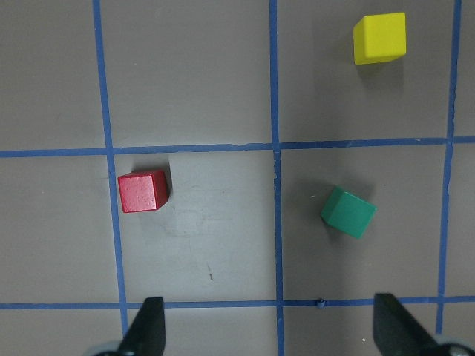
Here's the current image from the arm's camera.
Operator: please estimate depth for the red block at column 142, row 189
Robot: Around 435 mm.
Operator: side-to-side offset of the red block at column 142, row 189 from fingertips
Robot: Left 135 mm.
